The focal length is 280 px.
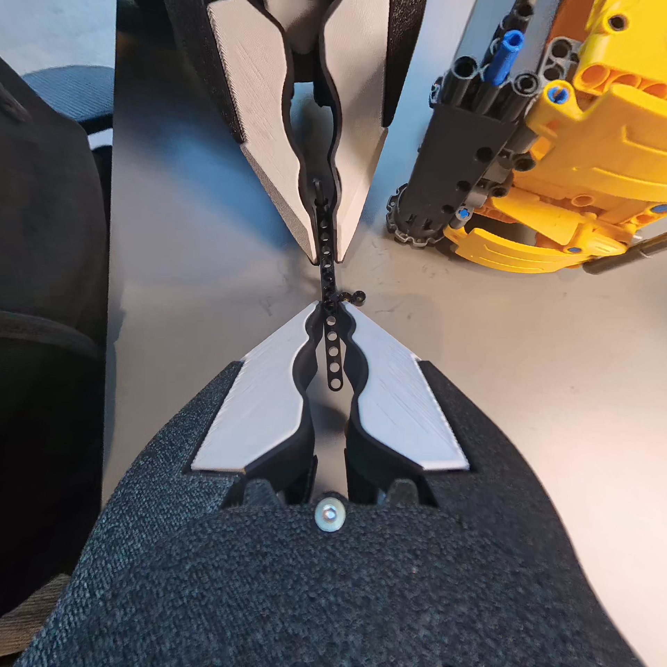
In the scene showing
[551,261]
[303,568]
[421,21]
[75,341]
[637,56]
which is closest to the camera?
[303,568]

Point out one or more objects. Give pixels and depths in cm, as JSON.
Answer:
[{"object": "grey tabletop", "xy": [469, 361], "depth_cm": 15.7}, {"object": "grey toothed wheel", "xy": [391, 217], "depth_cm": 16.7}, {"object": "beam", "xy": [332, 346], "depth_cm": 14.7}, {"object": "blue pin", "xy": [503, 50], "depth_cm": 6.5}]

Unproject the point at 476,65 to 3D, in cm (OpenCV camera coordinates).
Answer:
(3.7, -7.0, 7.3)

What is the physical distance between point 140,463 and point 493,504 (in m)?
0.077

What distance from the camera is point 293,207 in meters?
0.135

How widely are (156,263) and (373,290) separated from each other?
14.3 centimetres

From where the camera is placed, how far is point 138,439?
0.162 meters

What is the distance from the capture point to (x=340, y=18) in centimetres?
10.1

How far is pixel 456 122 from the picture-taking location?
0.277 ft

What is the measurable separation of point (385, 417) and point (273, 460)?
0.100ft

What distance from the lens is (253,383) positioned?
8.6 centimetres

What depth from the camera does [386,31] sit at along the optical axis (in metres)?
0.104

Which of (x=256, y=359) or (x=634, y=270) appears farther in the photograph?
(x=634, y=270)

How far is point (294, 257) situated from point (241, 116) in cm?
7.6

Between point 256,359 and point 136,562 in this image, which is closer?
point 136,562

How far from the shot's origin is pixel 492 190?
0.378ft

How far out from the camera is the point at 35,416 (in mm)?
146

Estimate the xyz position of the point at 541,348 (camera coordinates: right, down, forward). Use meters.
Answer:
(0.115, 0.008, 0.156)
